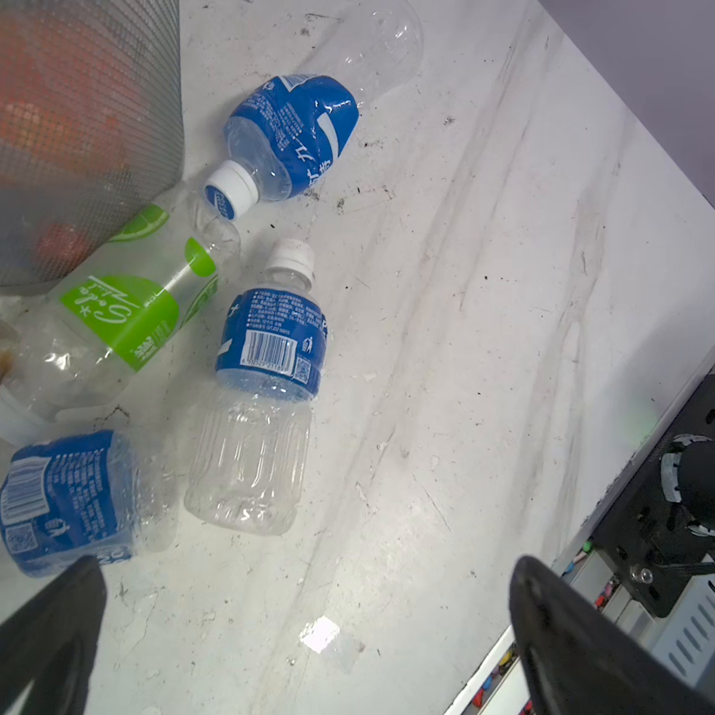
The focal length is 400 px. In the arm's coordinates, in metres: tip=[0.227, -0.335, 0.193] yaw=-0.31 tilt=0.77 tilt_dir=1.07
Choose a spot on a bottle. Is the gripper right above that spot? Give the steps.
Bottle: at (288, 130)
Where the gripper would land: (259, 521)
Error right in the image ≈ 0.008 m
Error up in the image ≈ 0.228 m
Image right, in the arm's axes = (cos(yaw), sin(yaw)) = (cos(-0.31), sin(-0.31)) = (0.952, -0.305)
Image up, in the arm's axes = (-sin(yaw), cos(yaw)) = (0.305, 0.952)
Move = error right × image right + error up × image up = 0.008 × (0.952, -0.305) + 0.228 × (0.305, 0.952) = (0.077, 0.215) m
Target = tip + move = (0.227, -0.335) + (0.077, 0.215) = (0.304, -0.120) m
Distance to move = √(0.077² + 0.215²) = 0.228 m
Lined up (within 0.02 m)? 0.228 ≥ 0.02, so no
